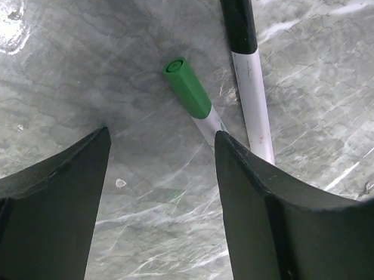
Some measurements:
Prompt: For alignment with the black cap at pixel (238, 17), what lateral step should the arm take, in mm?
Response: right: 33

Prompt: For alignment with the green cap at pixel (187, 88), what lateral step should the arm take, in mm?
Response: right: 12

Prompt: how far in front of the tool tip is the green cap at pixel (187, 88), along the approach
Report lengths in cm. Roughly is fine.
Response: 1

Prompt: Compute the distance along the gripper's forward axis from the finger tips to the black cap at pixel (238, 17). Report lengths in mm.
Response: 25

